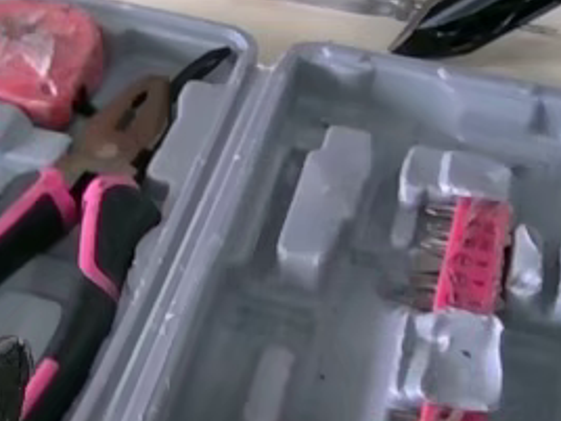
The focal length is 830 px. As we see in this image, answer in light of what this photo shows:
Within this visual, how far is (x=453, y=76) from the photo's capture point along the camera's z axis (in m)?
0.298

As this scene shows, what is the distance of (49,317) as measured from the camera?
8.92 inches

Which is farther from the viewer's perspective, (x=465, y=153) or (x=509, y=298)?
(x=465, y=153)

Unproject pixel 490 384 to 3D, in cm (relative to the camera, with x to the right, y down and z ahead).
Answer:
(5.4, 4.4, 21.1)

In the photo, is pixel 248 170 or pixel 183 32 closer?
pixel 248 170

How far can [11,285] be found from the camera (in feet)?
0.774

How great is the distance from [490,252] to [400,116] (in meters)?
0.078

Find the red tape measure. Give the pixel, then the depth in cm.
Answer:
(3, 51), 29.2 cm

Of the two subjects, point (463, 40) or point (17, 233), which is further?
point (463, 40)

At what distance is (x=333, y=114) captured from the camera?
11.83 inches

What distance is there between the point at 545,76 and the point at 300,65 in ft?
0.354

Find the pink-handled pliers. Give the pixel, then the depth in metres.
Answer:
(17, 248), 0.239 metres

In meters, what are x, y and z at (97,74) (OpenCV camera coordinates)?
(-0.066, -0.048, 0.300)

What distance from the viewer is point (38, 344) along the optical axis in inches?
8.64

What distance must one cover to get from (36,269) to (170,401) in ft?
0.216

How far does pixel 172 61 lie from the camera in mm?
314

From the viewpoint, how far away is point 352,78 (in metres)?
0.303

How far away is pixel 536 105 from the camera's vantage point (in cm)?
29.5

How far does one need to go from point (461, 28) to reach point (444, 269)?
132mm
